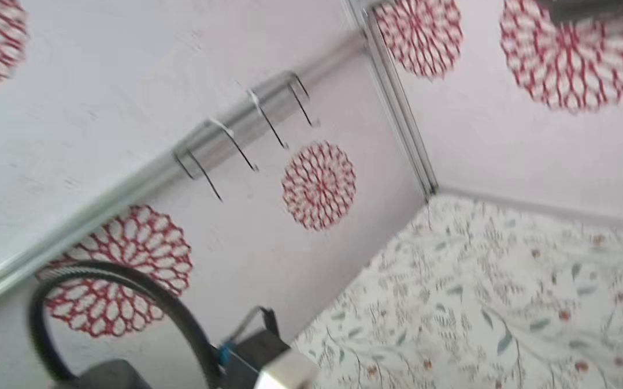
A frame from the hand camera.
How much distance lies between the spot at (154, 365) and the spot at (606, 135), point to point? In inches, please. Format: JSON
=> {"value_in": 32.0}
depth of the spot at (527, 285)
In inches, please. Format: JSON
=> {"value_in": 21.4}
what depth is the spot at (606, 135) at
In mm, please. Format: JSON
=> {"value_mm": 514}
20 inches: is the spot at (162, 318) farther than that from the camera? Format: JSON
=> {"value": true}
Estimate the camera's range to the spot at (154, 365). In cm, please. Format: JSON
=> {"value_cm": 70.9}
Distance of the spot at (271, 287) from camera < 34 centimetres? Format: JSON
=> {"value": false}
